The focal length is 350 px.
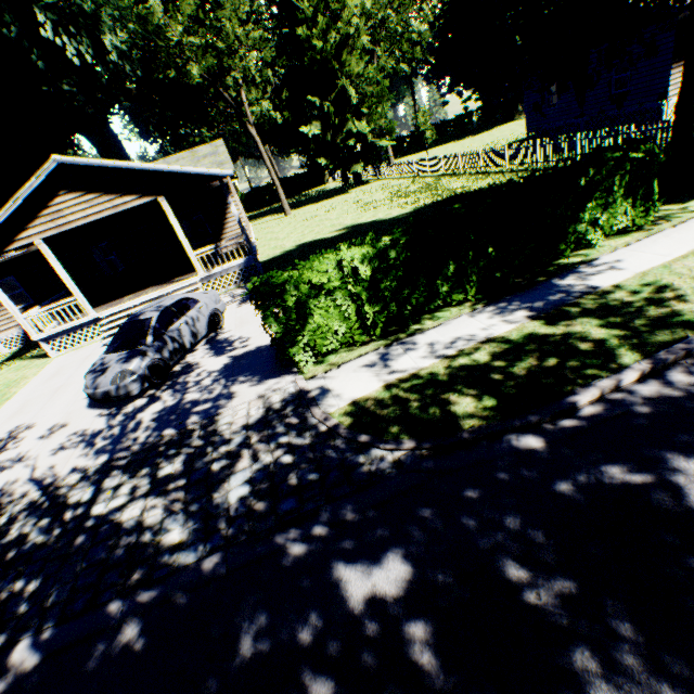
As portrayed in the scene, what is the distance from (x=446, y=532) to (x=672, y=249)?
307 inches

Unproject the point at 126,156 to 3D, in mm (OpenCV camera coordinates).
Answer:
(-22139, -19092, 34812)

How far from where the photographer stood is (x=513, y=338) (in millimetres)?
6285

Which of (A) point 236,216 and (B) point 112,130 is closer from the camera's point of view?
(A) point 236,216

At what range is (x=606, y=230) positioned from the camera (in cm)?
830

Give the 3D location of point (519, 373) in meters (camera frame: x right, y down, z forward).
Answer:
(2.73, 0.42, 5.47)

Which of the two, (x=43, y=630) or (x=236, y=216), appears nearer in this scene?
(x=43, y=630)

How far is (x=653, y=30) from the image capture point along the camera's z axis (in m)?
17.2

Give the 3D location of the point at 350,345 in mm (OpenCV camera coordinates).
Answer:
(89, -38, 8148)

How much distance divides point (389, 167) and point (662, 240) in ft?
109

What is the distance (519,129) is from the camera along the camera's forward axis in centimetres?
3859

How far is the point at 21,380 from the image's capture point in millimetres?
14039

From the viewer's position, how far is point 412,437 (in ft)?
16.5

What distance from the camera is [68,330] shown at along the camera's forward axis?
1533 centimetres

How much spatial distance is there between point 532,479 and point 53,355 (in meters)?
19.1

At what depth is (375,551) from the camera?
3.88 metres

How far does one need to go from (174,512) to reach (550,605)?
194 inches

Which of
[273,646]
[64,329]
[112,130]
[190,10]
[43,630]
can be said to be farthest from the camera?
[112,130]

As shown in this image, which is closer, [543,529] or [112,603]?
[543,529]

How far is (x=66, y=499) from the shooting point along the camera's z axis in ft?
20.9

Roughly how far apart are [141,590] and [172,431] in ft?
11.2

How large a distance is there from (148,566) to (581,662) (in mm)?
4865

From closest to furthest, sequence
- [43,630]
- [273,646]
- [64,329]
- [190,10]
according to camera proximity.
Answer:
[273,646] < [43,630] < [64,329] < [190,10]
